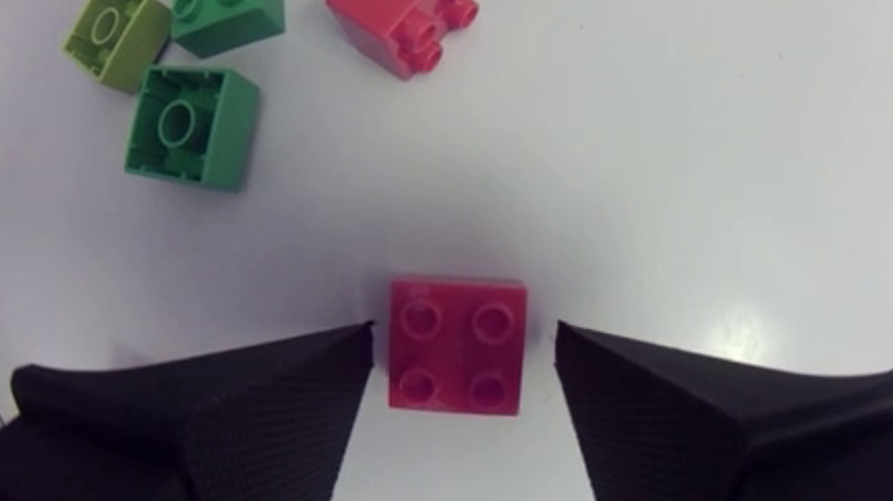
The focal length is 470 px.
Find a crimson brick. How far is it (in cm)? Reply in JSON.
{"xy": [456, 371], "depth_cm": 10.6}
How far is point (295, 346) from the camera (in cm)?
8.9
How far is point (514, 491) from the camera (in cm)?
12.2
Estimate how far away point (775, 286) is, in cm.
12.1
